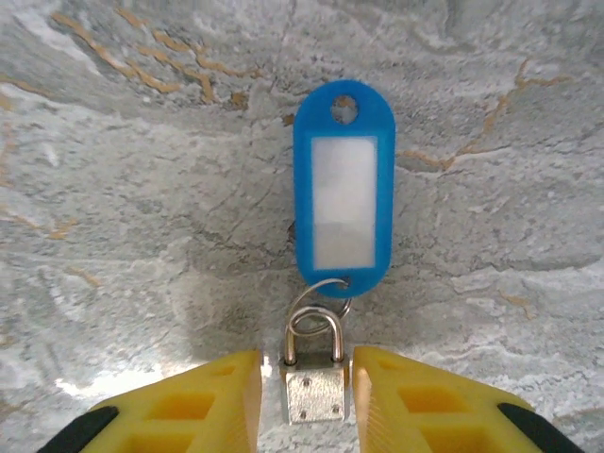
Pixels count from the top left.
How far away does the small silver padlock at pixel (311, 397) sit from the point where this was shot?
Roughly 9.7 cm.

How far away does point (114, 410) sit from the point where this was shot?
Roughly 6.4 cm.

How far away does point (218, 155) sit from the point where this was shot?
Roughly 8.2 cm.

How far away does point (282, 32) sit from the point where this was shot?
Roughly 7.5 cm.

